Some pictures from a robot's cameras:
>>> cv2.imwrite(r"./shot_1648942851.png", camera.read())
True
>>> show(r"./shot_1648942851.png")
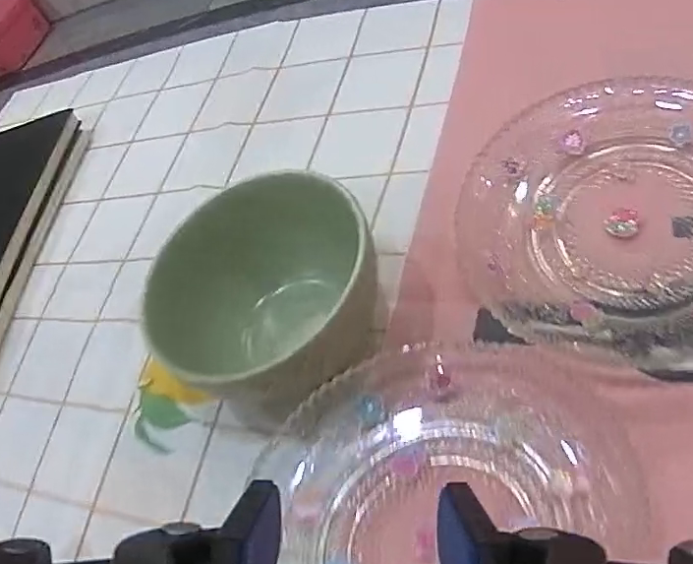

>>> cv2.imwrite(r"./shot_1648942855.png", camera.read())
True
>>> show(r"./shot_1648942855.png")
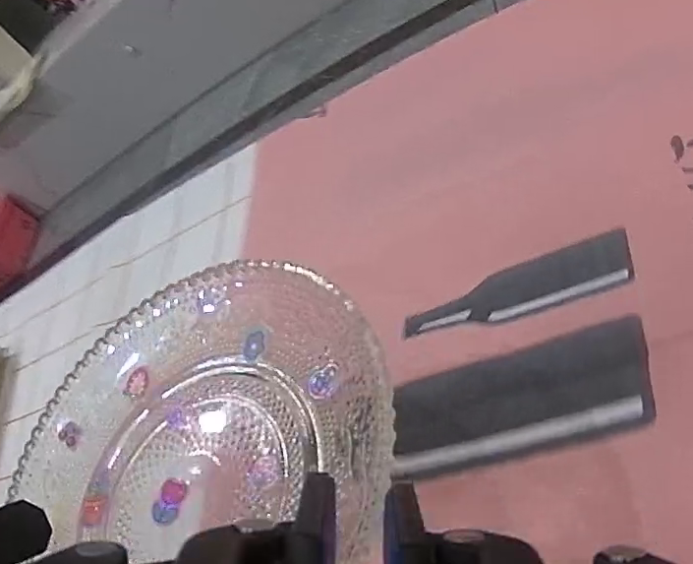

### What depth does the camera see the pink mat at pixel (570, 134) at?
The depth is 11.9 inches.

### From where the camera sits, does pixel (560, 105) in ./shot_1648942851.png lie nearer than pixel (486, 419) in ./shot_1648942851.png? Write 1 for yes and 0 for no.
0

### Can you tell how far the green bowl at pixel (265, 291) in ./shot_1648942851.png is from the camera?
Its depth is about 12.7 inches.

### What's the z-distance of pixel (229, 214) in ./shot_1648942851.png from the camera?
Around 12.3 inches.

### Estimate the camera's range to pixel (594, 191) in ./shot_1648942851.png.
It's about 11.9 inches away.

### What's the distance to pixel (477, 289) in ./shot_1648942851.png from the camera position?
Approximately 11.7 inches.

